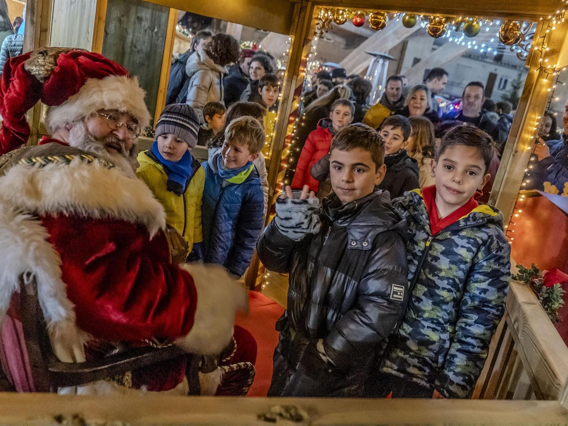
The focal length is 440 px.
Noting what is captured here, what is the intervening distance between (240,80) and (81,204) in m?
2.98

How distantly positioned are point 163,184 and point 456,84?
263 inches

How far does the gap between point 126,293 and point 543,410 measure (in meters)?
1.10

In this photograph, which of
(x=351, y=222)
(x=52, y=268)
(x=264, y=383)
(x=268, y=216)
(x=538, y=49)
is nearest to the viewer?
(x=52, y=268)

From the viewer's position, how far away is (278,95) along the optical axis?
152 inches

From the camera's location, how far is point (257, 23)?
344 centimetres

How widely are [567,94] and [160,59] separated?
2.89 metres

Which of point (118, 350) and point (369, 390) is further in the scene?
point (369, 390)

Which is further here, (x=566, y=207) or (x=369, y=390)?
(x=566, y=207)

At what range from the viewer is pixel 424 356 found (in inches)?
67.4

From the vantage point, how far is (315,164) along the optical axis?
3769 mm

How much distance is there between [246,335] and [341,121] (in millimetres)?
2876

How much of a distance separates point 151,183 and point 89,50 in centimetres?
146

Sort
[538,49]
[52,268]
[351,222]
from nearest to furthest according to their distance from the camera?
[52,268]
[351,222]
[538,49]

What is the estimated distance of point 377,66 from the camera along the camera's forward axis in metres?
7.13

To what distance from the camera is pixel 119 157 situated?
4.79 feet

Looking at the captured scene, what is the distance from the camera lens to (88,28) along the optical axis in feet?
10.2

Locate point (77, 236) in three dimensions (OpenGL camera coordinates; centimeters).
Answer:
(-50, -6, -107)

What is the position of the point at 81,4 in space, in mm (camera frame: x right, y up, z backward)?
(-1389, 1435, -3048)

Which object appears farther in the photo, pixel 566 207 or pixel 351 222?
pixel 566 207

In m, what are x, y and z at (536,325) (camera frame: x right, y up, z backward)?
(0.89, -0.40, -1.55)

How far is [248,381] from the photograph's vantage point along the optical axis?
5.24 feet

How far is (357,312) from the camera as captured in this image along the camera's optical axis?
1.56m
